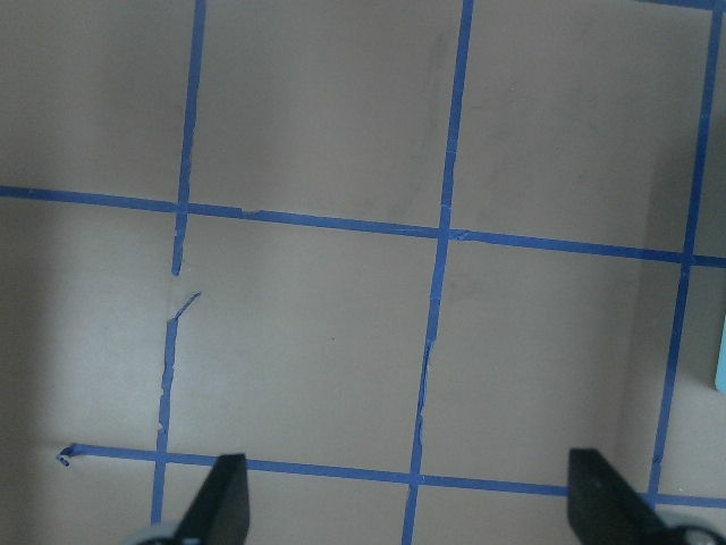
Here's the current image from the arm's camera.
Query: What's the depth of the surface at (x=543, y=493) in this frame (m)? Just the number.
Result: 0.519
Query: Estimate the camera's range to the surface at (x=449, y=256). Use m. Just the number.
Result: 0.501
Query: How far into the scene is the surface at (x=307, y=211), counting from the camera (m)? Just the number.
Result: 0.494
Query: Distance, the surface at (x=565, y=251) to the surface at (x=501, y=186) (m)? Just the number.
Result: 0.088
Query: What's the depth of the surface at (x=501, y=186) in this frame (m)? Just the number.
Result: 0.499
Query: How far are the surface at (x=449, y=256) and the surface at (x=245, y=108) from each other (m)? Just the number.
Result: 0.236
Query: What is the direct line distance between the surface at (x=630, y=124) and the surface at (x=307, y=211) (m)? Just the number.
Result: 0.317
